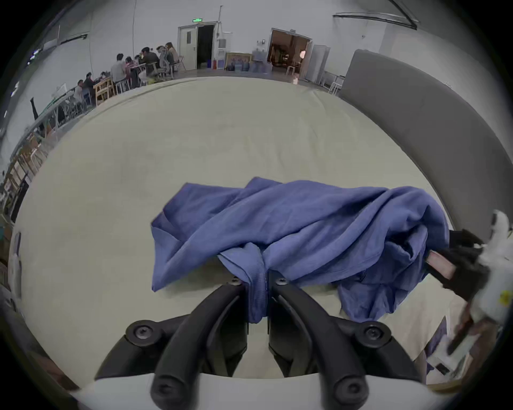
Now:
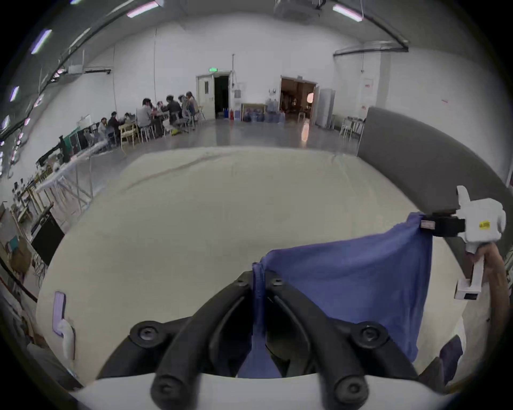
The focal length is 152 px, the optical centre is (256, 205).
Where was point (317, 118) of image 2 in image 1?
[307, 72]
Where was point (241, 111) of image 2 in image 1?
[225, 60]
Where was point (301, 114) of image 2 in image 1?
[290, 67]
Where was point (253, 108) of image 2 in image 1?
[238, 57]
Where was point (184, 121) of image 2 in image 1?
[161, 70]
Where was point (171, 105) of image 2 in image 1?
[148, 56]
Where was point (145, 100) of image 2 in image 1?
[119, 55]
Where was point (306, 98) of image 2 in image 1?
[299, 54]
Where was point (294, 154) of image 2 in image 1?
[262, 82]
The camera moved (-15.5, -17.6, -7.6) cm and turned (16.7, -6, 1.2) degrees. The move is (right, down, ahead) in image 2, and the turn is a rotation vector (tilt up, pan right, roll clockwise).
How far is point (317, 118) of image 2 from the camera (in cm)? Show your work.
In image 1: (307, 72)
Lens distortion: too large to triangulate
Estimated depth ≈ 569.4 cm
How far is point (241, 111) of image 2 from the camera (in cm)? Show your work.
In image 1: (225, 60)
Lens distortion: too large to triangulate
Estimated depth ≈ 530.5 cm
